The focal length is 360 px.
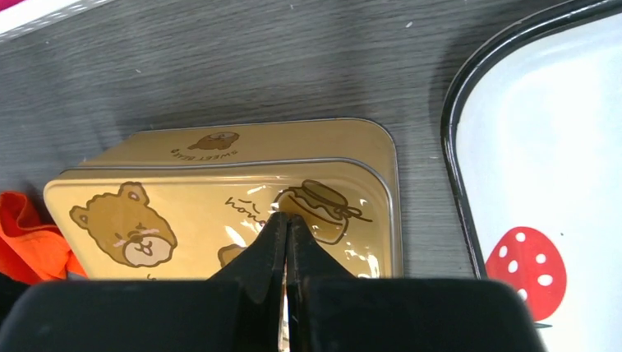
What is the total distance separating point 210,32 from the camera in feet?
0.593

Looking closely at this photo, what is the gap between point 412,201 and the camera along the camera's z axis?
0.195 metres

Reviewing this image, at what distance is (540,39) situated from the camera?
13.1cm

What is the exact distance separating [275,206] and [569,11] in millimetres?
127

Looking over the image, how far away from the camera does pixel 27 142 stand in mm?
271

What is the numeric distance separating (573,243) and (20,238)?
0.392 meters

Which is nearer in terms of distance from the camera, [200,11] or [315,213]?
[315,213]

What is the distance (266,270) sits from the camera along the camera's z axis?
0.085m

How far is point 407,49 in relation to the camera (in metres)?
0.158

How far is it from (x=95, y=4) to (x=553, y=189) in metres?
0.252

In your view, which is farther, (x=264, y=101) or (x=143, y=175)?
(x=264, y=101)

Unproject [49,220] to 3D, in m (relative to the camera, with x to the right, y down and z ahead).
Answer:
(-0.242, 0.042, 0.314)

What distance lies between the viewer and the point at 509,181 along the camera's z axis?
0.169m

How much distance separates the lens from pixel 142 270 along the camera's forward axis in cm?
18.6

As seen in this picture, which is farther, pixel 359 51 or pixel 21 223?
pixel 21 223

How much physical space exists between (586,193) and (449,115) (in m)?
0.074

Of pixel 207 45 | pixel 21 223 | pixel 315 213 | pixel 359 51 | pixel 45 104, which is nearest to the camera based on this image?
pixel 315 213

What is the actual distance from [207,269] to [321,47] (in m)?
0.121

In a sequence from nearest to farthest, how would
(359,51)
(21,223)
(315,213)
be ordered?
(315,213), (359,51), (21,223)

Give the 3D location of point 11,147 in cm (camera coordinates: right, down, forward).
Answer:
(-25.0, -2.4, 28.1)

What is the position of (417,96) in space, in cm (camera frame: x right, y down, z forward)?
(4.9, -3.7, 16.7)

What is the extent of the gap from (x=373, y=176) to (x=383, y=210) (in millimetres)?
14

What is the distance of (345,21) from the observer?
0.160 meters
